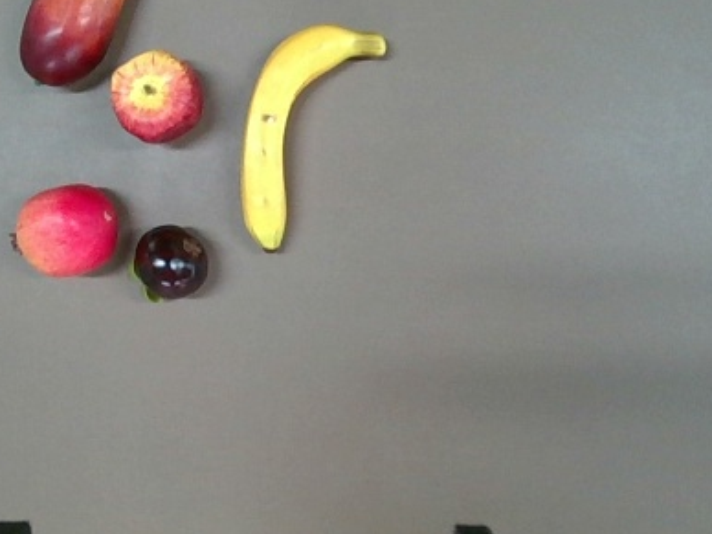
> To shift a zoomed-in viewing window from the banana over to the pinkish-red fruit located at (66,228), would the window move left or right?
left
> Where should a robot be, right or left of the pinkish-red fruit located at (66,228), to push it away from the side edge of the picture it's nearest?
left
> If a banner gradually covered the image from the top down, which of the pinkish-red fruit located at (66,228) or the banana would be hidden first?
the banana
